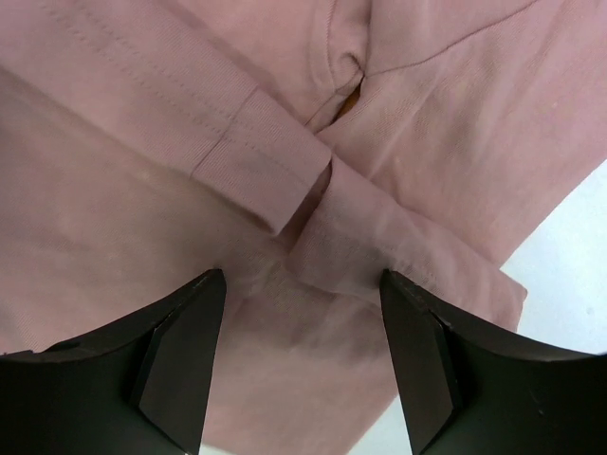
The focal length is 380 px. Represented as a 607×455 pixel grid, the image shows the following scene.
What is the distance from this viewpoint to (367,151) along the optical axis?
0.145 metres

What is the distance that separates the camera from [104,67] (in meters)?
0.114

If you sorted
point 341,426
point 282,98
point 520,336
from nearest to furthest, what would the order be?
point 520,336 < point 282,98 < point 341,426

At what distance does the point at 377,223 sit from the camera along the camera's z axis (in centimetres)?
14.0

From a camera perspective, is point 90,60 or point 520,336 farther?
point 90,60

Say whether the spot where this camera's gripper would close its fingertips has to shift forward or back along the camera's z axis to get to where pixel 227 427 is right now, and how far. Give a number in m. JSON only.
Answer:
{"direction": "forward", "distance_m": 0.032}

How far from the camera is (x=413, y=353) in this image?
102mm

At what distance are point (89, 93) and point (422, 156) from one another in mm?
124

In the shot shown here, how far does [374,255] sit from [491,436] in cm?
8.2

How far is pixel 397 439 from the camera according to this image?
0.224 meters

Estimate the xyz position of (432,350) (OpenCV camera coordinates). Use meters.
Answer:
(0.031, 0.029, 0.087)

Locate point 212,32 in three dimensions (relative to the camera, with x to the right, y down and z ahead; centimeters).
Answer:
(-3.0, -6.6, 12.7)

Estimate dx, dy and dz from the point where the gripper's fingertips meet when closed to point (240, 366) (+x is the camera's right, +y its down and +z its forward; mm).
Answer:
(-27, 43, 19)

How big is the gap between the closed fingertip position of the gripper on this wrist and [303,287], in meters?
0.012

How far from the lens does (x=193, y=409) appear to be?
0.108 m

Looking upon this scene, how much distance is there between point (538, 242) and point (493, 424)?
0.520 ft

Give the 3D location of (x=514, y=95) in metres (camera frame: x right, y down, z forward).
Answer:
(0.088, -0.054, 0.152)

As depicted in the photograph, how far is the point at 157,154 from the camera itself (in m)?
0.124

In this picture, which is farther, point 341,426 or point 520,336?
point 341,426

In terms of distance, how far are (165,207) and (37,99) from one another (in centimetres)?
5.4

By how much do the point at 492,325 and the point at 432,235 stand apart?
69 millimetres

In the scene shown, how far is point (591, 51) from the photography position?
15.1cm

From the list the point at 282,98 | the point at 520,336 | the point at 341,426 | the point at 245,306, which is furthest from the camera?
the point at 341,426

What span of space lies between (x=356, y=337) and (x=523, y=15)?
0.149m

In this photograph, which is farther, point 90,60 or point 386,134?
point 386,134

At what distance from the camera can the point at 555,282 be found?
7.96 inches

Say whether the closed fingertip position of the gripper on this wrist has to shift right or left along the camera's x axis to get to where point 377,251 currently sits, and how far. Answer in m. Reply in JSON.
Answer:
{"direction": "right", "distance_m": 0.030}
